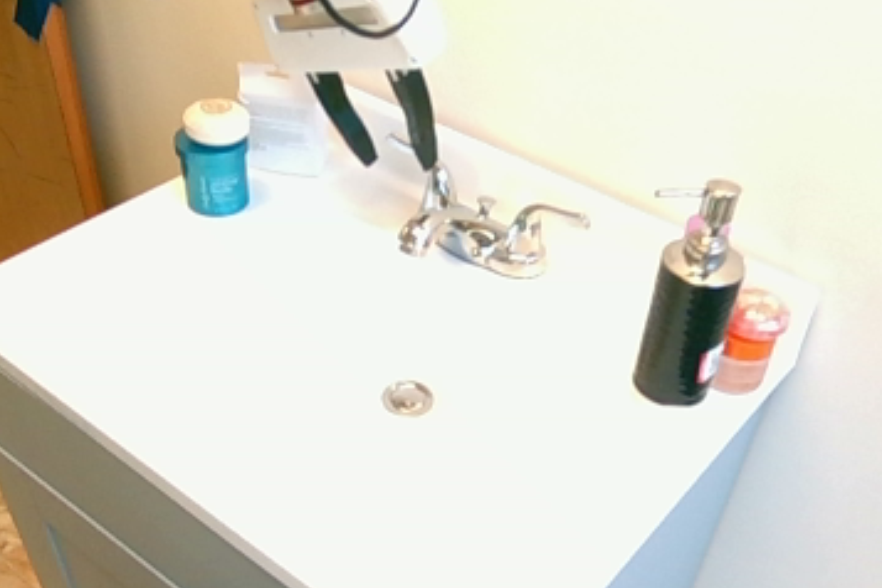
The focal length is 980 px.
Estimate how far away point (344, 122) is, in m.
0.884
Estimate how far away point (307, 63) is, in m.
0.849
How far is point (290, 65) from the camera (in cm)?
87.0
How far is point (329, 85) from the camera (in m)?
0.862
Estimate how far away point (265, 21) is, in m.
0.851
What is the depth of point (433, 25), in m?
0.747
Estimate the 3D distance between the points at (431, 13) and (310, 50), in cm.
13.7
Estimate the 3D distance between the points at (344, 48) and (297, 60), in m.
0.075
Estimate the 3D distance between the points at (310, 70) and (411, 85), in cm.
11.4
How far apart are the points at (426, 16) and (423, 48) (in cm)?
2.3
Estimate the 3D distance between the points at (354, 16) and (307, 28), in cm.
6.8
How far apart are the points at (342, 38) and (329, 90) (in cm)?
7.7
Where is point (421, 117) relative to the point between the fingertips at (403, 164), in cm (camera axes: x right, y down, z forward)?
1.6, -2.0, -6.9
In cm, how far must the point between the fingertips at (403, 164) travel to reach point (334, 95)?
8.5
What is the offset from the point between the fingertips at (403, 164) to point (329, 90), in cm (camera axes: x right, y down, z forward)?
-6.5, -6.1, -1.6
